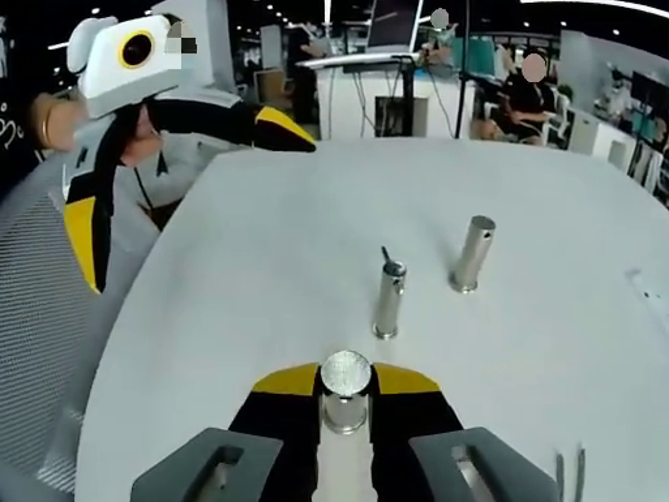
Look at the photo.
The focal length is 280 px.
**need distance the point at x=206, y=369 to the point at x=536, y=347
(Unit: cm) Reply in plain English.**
The 3D distance between the point at x=206, y=369 and the point at x=536, y=347 comes to 24.4 cm.

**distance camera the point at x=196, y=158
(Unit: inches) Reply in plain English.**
The z-distance from the camera to the point at x=196, y=158 is 31.9 in.

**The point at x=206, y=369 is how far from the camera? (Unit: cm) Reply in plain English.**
Along the camera's viewing axis, the point at x=206, y=369 is 16.6 cm out.

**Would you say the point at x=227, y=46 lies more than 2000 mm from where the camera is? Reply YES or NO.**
YES.

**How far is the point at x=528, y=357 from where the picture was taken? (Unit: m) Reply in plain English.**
Measured from the camera, the point at x=528, y=357 is 0.156 m away.

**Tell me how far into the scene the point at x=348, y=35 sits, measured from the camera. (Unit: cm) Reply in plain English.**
The distance between the lens and the point at x=348, y=35 is 322.8 cm.

